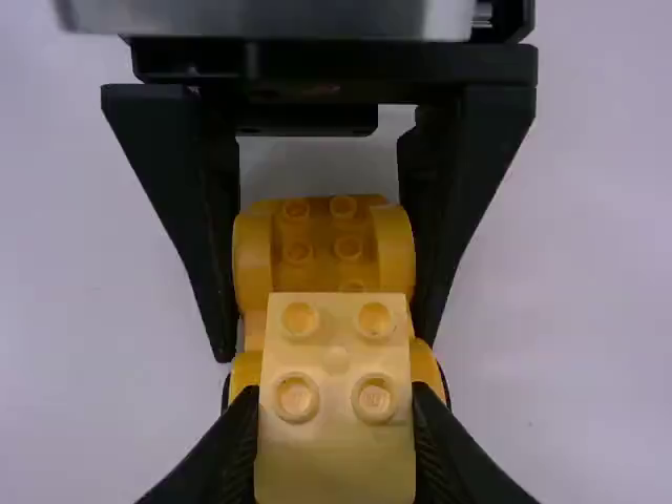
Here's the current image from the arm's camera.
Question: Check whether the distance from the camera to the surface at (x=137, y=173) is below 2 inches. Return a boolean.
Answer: false

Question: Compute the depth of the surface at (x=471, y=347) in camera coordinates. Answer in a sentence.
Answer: The range from the camera to the surface at (x=471, y=347) is 5.8 inches.

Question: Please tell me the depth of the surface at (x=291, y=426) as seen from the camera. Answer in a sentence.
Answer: Measured from the camera, the surface at (x=291, y=426) is 3.3 inches away.

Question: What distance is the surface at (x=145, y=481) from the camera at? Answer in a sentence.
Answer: The distance from the camera to the surface at (x=145, y=481) comes out to 4.8 inches.

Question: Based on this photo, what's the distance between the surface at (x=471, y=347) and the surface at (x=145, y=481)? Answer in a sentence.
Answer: The Euclidean distance from the surface at (x=471, y=347) to the surface at (x=145, y=481) measures 4.5 inches.

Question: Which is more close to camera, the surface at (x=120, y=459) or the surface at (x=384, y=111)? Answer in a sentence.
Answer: In this photo, of the surface at (x=120, y=459) and the surface at (x=384, y=111), the one closer to the camera is the surface at (x=120, y=459).

